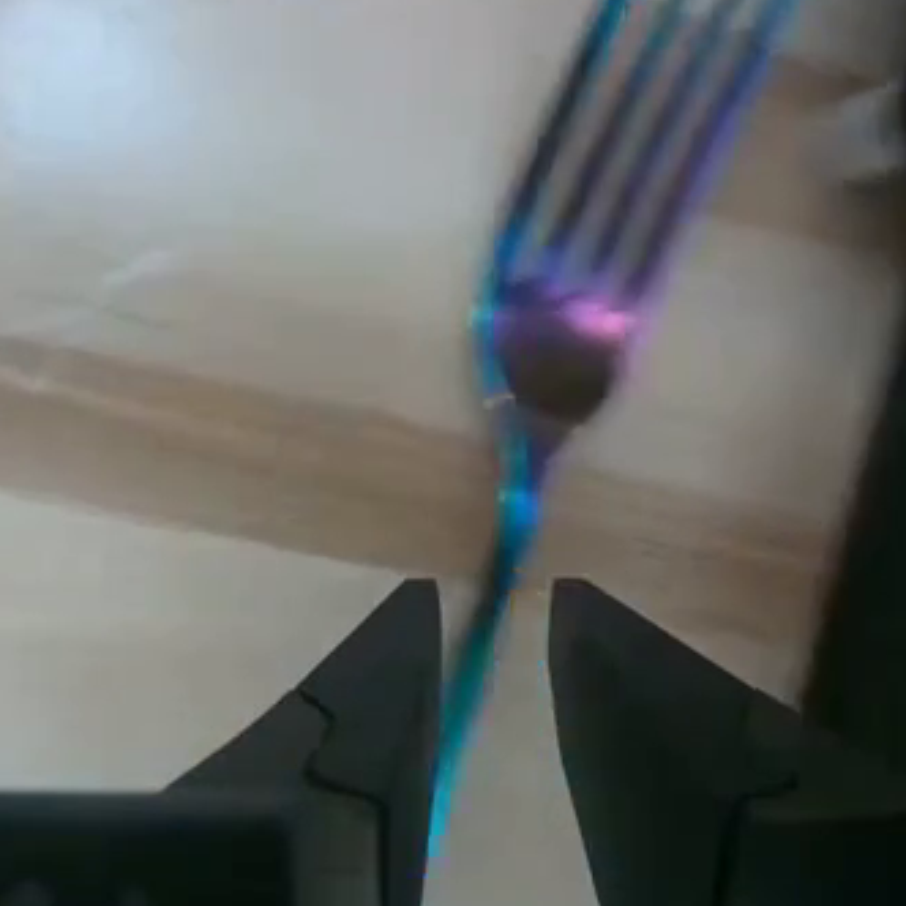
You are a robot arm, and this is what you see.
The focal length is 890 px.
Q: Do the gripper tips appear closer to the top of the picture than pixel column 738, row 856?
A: yes
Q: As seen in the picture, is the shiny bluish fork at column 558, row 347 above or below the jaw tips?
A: above
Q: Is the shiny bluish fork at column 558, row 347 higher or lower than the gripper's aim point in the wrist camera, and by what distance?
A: 0.026 meters up
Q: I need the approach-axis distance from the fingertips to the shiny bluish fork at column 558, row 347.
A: approx. 0.029 meters
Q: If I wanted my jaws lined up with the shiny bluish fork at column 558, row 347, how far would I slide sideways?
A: 0.011 meters right
